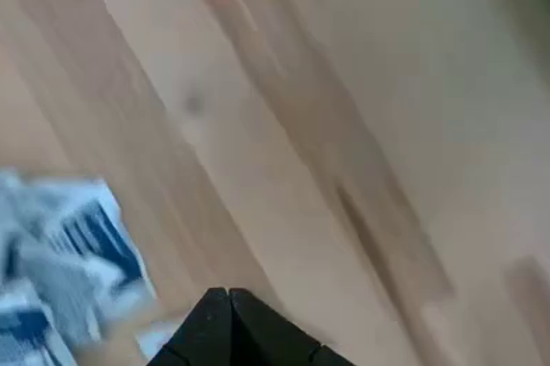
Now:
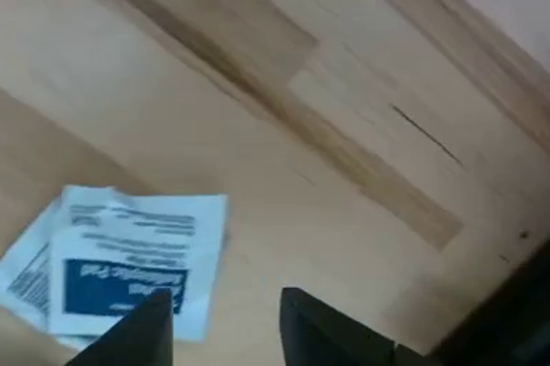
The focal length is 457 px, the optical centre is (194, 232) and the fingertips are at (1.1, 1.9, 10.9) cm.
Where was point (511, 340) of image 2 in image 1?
out of view
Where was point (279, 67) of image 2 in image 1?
[417, 291]
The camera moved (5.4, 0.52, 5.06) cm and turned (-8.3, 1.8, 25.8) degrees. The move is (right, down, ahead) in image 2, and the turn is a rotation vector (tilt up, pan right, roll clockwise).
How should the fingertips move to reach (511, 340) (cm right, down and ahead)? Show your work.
Same point in image 1: out of view, so can't triangulate
Estimated depth ≈ 14.3 cm
Right of the camera ≈ 10.1 cm
Down from the camera ≈ 3.4 cm
Offset = (right, down, depth) − fingertips = (10.1, 3.4, 14.3) − (1.1, 1.9, 10.9) = (9.0, 1.5, 3.4) cm
Would closing now pinch that exact spot? no
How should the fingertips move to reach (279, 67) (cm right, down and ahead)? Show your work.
Same point in image 1: (417, 291)
Lens distortion: small
Corrected for the turn = (417, 291) rotated by (8.3, -1.8, -25.8) degrees = (390, 128)
Disparity in x = 390 − 279 = 111 px
Pixels from centre = 390 − 194 = 196 px
Depth = (focal length × move right − pixels from centre × move ahead) / disparity = (457 × 5.4 − 196 × 5.06) / 111 = (2467.8 − 991.76) / 111 = 1476.04 / 111 = 13.3 cm
Right of the camera = (x − centre x) × depth / focal length = (279 − 194) × 13.3 / 457 = 2.5 cm
Down from the camera = (y − centre y) × depth / focal length = (67 − 232) × 13.3 / 457 = -4.8 cm
Offset = (right, down, depth) − fingertips = (2.5, -4.8, 13.3) − (1.1, 1.9, 10.9) = (1.4, -6.7, 2.4) cm
Would closing now pinch that exact spot? no
